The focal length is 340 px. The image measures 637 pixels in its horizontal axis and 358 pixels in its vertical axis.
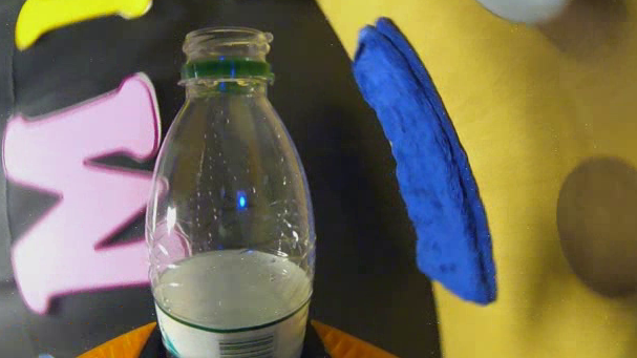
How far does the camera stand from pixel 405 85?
334 millimetres

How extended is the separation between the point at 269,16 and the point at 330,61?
0.131m

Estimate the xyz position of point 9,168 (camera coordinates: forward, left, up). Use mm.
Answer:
(345, 455, 15)

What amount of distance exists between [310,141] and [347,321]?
270mm

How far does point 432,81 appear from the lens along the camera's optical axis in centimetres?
30.8

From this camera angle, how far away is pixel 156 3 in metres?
0.427

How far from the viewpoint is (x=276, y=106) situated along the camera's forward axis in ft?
1.447

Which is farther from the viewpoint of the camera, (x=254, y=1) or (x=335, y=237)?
(x=254, y=1)

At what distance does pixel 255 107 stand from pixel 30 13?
667 mm

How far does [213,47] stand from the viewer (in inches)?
3.70

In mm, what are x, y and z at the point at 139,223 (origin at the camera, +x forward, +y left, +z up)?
(364, 216, -64)

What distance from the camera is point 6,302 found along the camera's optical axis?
0.310 metres

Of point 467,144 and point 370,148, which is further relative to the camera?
point 370,148

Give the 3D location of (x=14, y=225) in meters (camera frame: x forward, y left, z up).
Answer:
(0.334, 0.431, -0.084)

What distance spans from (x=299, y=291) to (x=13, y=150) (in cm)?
51.8

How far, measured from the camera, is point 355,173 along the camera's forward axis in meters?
0.441

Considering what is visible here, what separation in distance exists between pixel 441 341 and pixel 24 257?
2.059 ft

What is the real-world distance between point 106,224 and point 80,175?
8.7 cm

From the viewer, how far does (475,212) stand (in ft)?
0.963

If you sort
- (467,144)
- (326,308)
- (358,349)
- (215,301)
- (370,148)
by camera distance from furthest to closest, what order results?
1. (370,148)
2. (326,308)
3. (467,144)
4. (358,349)
5. (215,301)

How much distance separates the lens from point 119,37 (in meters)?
0.412

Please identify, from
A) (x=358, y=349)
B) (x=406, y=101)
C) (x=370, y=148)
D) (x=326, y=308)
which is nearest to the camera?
(x=358, y=349)

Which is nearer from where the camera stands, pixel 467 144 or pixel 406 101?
pixel 467 144
